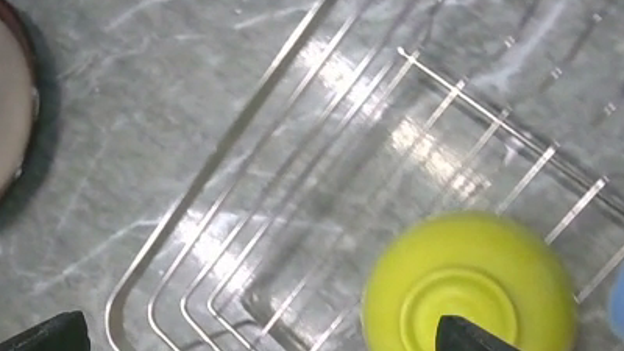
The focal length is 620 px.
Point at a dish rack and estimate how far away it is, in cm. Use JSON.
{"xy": [503, 47], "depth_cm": 35.5}
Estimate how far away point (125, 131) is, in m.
0.44
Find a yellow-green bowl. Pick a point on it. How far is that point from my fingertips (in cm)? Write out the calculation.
Where the fingertips would meet: at (258, 327), depth ≈ 14.9 cm
Yellow-green bowl: at (481, 269), depth ≈ 28.3 cm
Forward = object depth − fingertip depth = 28.3 − 14.9 = 13.4 cm
Right of the fingertips ≈ 9.8 cm
Down from the fingertips ≈ -1.0 cm
Distance = √(forward² + right² + down²) = √(13.4² + 9.8² + (-1.0)²) = 16.6 cm
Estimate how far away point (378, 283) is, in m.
0.31
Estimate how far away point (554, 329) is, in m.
0.28
